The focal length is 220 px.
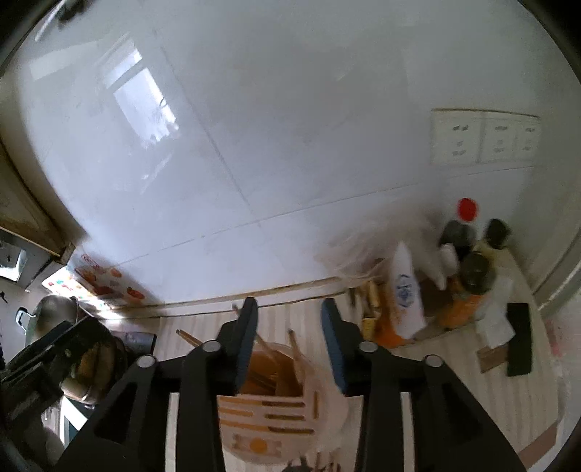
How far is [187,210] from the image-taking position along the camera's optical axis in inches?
12.03

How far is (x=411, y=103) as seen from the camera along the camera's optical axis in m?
0.186

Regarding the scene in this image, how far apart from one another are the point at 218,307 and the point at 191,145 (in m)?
0.396

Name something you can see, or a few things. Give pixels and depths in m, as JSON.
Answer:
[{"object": "white packet", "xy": [405, 294], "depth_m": 0.256}]

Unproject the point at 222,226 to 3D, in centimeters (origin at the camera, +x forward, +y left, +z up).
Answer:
(33.2, 10.2, 3.2)

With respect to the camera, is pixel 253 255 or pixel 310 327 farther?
pixel 310 327

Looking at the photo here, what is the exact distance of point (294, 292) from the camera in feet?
1.521

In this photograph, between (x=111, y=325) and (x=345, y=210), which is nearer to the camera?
(x=345, y=210)

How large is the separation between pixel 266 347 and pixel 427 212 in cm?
30.6

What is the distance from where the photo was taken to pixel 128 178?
0.830 feet

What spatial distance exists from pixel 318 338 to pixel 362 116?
0.383 m

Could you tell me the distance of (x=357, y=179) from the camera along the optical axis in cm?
27.1

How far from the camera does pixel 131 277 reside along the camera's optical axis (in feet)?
1.464

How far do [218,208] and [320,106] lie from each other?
0.636ft

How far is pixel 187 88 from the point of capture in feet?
0.577

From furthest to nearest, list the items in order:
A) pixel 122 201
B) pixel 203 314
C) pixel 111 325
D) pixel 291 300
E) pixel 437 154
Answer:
pixel 111 325 → pixel 203 314 → pixel 291 300 → pixel 122 201 → pixel 437 154

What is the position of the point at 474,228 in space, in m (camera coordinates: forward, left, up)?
(0.240, -0.269, 0.027)

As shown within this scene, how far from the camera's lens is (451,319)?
278 millimetres
